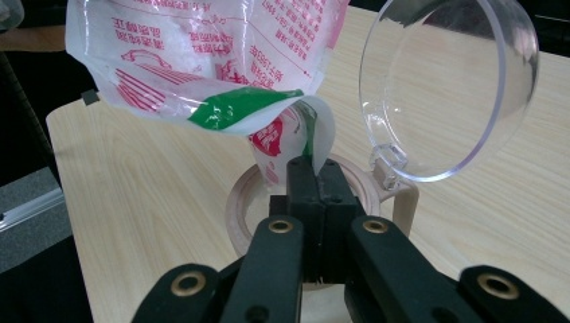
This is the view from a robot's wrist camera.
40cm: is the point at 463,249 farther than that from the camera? Nope
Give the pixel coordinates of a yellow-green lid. I can't spot any yellow-green lid.
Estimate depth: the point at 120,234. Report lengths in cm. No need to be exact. 26cm
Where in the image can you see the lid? 445,88
